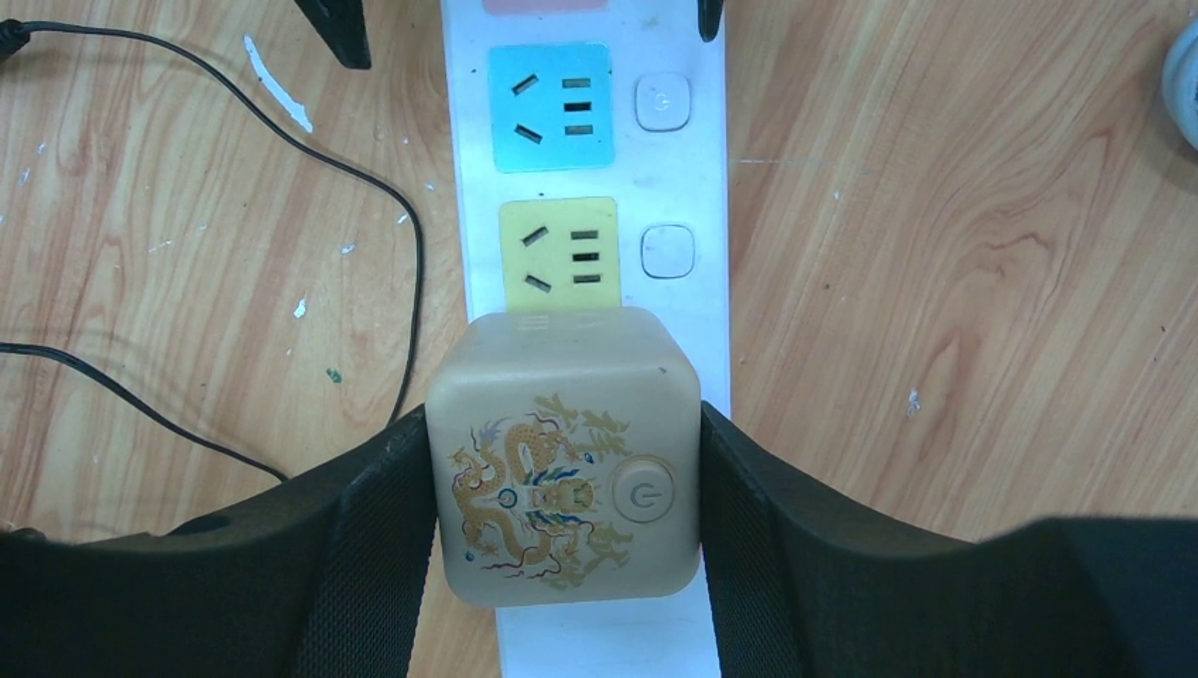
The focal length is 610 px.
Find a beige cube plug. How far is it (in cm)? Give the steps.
Location: (562, 391)
Edges: (433, 464), (696, 447)
Span in pixels = sqrt((696 - 433)^2 + (464 - 447)^2) = 264 px
Actual span ≈ 5.4 cm
Distance from the camera = focal length * actual span / span in pixels = 610 * 5.4 / 264 = 12.5 cm
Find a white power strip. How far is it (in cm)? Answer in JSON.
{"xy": [626, 639], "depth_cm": 20.0}
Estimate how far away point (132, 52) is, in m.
0.189
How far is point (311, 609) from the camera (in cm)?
7.8
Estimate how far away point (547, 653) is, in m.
0.199
